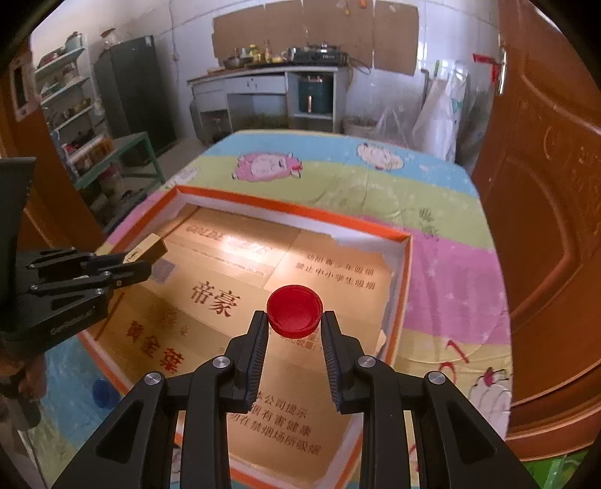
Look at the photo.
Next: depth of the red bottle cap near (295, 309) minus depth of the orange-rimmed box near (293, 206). About -4.3 inches
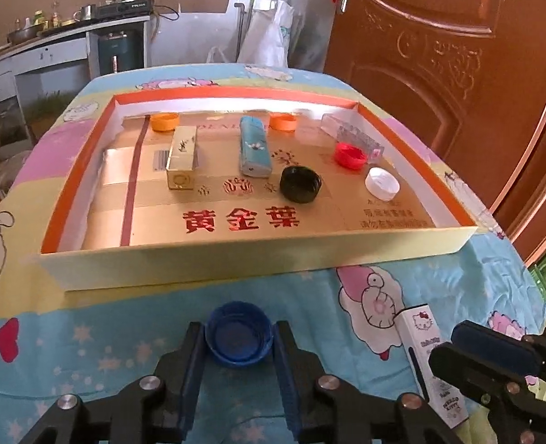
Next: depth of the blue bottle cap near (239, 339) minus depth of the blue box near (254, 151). About -3.8 inches
